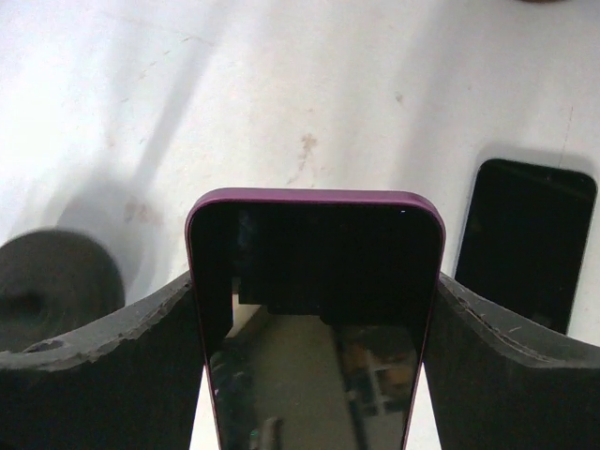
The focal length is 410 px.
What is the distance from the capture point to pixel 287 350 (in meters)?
0.126

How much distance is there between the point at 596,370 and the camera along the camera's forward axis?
5.0 cm

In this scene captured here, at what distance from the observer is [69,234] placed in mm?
309

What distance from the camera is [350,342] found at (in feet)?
0.405

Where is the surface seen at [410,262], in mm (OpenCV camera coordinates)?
(30, 10, 110)

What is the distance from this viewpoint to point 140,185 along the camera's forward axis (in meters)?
0.328

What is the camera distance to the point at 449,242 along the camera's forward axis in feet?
0.863

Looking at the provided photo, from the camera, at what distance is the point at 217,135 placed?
315 mm

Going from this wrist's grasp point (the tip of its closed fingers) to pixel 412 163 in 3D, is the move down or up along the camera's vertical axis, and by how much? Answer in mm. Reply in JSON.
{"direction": "up", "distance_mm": 60}

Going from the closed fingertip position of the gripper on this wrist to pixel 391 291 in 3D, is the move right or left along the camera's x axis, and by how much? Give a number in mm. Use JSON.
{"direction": "right", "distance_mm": 21}

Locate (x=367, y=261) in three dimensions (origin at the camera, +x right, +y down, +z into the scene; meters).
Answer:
(0.018, 0.010, 0.111)

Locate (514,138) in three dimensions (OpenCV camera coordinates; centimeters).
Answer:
(14.1, -5.7, 25.9)

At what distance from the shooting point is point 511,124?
0.260 metres

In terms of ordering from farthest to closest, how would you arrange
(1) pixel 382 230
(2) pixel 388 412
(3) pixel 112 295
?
1. (3) pixel 112 295
2. (2) pixel 388 412
3. (1) pixel 382 230

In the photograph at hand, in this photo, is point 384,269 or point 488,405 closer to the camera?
point 488,405

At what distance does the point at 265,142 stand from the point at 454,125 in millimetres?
135

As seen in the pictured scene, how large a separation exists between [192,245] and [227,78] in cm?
24.0

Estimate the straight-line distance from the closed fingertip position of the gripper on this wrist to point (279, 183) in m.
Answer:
0.157

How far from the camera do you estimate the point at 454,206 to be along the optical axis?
26.5cm

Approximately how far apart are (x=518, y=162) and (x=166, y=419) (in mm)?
243

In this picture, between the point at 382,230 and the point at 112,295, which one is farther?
the point at 112,295

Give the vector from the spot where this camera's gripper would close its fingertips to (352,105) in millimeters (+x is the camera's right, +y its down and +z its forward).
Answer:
(32, -104, 140)

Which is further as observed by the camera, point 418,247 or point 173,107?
point 173,107

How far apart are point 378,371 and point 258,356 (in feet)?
0.126

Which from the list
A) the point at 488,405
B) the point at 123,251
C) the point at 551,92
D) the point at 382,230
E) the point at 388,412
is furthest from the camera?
the point at 123,251

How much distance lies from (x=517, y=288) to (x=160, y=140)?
0.281 metres

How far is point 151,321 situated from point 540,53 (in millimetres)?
288
